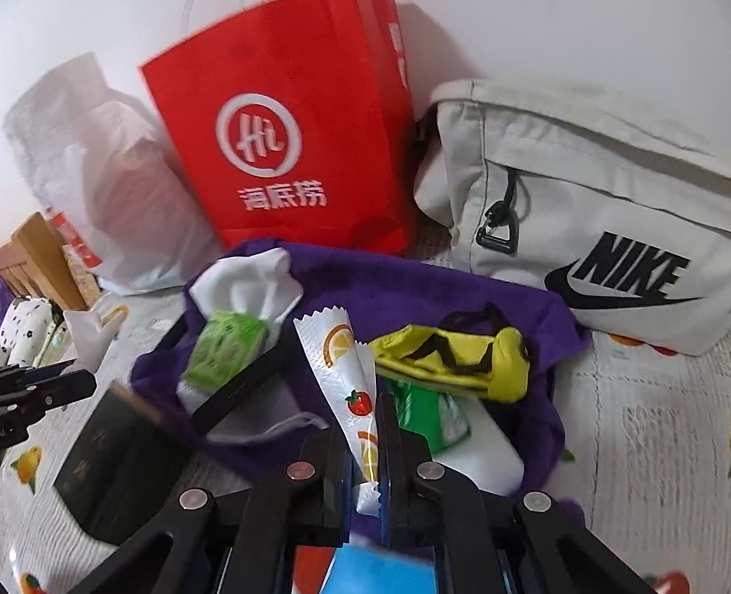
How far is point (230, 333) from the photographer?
264mm

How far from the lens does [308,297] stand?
0.333 meters

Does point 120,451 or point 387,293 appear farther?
point 387,293

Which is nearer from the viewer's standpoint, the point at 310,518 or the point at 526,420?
the point at 310,518

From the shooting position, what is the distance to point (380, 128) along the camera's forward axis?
24.8 centimetres

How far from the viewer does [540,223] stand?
0.713ft

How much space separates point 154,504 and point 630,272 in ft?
1.315

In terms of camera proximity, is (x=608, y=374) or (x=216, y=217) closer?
(x=608, y=374)

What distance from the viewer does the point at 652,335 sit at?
21.3 centimetres

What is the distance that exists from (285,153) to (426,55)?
17.9 cm

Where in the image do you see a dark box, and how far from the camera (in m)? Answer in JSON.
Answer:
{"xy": [118, 466], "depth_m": 0.173}

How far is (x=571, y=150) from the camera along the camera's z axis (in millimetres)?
185

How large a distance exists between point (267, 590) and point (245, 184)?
1.104 feet

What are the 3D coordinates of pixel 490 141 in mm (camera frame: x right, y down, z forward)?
(88, -111, 215)

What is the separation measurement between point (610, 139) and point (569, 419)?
0.198m

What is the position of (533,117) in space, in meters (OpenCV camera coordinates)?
(0.111, -0.121, 0.187)

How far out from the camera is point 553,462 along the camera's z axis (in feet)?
0.540

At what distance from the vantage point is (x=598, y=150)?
178 millimetres
